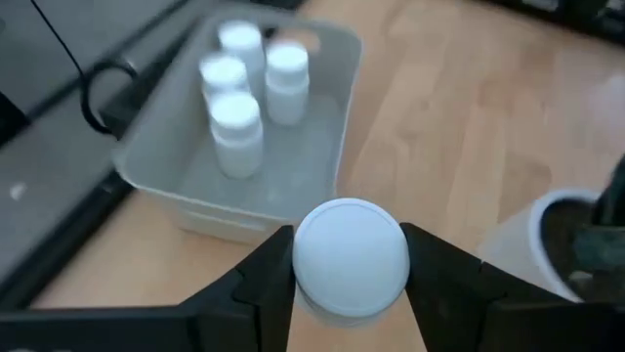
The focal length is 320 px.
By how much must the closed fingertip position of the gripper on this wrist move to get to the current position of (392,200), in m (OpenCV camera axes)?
(0.060, 0.001, 0.179)

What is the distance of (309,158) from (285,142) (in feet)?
0.096

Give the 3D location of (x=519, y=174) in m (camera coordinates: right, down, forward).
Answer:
(0.207, -0.005, 0.318)

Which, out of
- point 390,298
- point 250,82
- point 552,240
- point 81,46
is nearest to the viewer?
point 390,298

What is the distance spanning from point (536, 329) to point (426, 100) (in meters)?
0.344

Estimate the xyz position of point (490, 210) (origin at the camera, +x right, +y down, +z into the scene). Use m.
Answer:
(0.164, 0.029, 0.293)

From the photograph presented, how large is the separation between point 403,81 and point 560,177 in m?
0.192

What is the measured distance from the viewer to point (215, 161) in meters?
0.288

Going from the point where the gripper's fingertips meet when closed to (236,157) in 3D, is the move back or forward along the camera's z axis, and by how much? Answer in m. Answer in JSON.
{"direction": "forward", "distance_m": 0.146}

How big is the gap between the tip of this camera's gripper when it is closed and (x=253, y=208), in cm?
17.1

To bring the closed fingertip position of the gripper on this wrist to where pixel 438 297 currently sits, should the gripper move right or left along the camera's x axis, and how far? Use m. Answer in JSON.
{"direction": "right", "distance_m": 0.020}

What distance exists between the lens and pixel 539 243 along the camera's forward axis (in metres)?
0.197

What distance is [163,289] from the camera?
231 millimetres

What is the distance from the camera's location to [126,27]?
158.9 centimetres

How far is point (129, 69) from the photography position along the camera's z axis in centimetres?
118.9

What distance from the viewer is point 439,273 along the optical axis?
0.075m

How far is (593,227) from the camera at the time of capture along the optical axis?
0.179 meters

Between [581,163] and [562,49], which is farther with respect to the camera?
[562,49]

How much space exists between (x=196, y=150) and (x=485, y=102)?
32.4 cm

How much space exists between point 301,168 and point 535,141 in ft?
0.855

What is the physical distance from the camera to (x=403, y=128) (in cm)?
33.4

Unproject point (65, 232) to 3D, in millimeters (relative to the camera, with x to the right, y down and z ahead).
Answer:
(-181, 38, 228)

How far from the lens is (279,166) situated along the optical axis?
0.963 feet

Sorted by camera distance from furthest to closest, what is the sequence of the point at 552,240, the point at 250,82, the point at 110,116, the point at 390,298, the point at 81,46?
the point at 81,46 > the point at 110,116 > the point at 250,82 > the point at 552,240 > the point at 390,298

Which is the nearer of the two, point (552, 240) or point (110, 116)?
point (552, 240)

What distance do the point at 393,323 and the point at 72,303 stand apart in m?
0.230
